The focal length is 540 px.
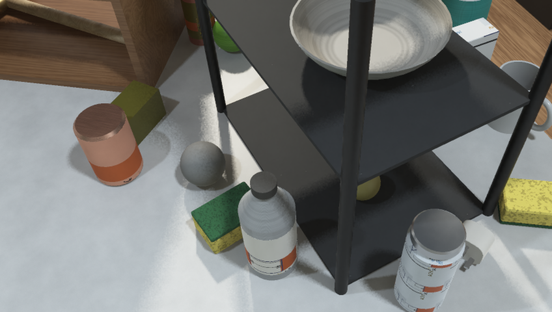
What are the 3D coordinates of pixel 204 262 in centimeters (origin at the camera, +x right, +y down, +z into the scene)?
(-9.7, 14.4, 73.4)

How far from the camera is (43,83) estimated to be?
98.3 cm

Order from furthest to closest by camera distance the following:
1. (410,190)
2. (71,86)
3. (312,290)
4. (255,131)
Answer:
(71,86), (255,131), (410,190), (312,290)

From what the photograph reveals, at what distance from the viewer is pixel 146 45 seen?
90.7cm

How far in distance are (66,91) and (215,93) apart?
29.0 cm

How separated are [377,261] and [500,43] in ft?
5.44

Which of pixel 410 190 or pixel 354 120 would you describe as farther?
pixel 410 190

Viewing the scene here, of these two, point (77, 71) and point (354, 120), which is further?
point (77, 71)

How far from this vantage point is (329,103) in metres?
0.60

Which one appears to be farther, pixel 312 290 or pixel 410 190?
pixel 410 190

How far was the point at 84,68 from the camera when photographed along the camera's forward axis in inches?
38.69

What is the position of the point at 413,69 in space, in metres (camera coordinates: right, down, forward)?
(0.145, -0.092, 0.574)

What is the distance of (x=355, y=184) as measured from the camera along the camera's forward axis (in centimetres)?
51.2

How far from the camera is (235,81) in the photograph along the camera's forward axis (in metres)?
0.96

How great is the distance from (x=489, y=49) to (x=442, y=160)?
0.569ft

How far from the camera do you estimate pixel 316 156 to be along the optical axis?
2.731ft

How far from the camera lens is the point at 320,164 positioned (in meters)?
0.82

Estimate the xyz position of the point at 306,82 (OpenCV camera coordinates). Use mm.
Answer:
(35, -85, 625)

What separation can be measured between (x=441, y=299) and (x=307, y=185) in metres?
0.25

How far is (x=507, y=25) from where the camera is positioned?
215.2 cm

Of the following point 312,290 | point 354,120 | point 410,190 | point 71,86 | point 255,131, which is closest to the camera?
point 354,120

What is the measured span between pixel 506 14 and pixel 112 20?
1.71 m

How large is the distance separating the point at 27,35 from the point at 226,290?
2.236 ft
